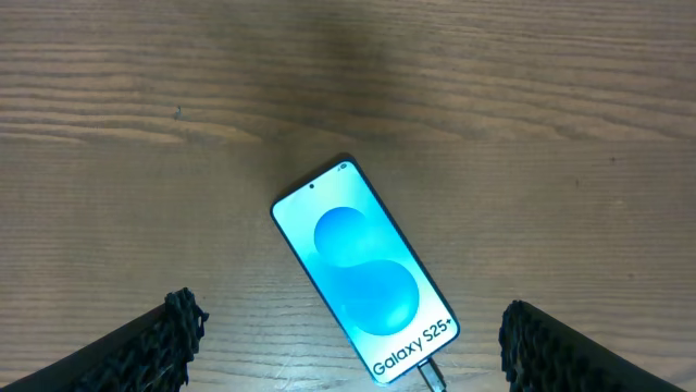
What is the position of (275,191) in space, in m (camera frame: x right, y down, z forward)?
(-0.058, -0.004, 0.272)

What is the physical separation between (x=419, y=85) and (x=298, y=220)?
146mm

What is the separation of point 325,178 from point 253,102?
84 millimetres

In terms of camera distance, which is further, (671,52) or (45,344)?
(671,52)

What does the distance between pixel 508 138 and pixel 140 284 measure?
0.31 meters

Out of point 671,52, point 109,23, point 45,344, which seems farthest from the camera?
point 671,52

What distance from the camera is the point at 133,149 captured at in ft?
0.88

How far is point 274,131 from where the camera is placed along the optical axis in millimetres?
278

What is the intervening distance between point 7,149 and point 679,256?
53.4 cm

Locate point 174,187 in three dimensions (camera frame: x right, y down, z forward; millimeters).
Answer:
(-134, -6, 268)

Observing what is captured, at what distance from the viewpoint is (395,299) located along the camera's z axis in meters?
0.26

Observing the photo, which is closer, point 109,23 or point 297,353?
point 297,353

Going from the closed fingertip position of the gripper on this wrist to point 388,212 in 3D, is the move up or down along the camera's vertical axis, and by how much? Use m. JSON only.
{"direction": "up", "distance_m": 0.021}

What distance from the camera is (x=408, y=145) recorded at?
28.3 centimetres

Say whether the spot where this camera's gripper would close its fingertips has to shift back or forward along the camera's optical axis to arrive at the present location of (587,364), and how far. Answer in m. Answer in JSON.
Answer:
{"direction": "back", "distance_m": 0.031}

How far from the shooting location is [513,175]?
285mm

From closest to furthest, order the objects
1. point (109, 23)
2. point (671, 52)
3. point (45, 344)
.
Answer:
point (45, 344)
point (109, 23)
point (671, 52)

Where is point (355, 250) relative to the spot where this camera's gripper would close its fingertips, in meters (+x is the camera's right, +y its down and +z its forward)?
(0.004, 0.007, 0.166)

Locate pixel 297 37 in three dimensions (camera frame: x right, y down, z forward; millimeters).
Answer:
(-44, -129, 288)

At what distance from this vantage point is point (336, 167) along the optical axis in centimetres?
26.7

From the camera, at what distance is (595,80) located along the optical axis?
0.30 meters

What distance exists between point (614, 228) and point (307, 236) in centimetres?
24.8

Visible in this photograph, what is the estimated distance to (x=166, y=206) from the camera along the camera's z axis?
266 mm

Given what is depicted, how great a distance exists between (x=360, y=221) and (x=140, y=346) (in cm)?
19.7

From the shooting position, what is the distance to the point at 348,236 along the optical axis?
0.860 feet

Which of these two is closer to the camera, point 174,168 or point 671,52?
point 174,168

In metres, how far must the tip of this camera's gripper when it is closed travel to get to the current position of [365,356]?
0.18
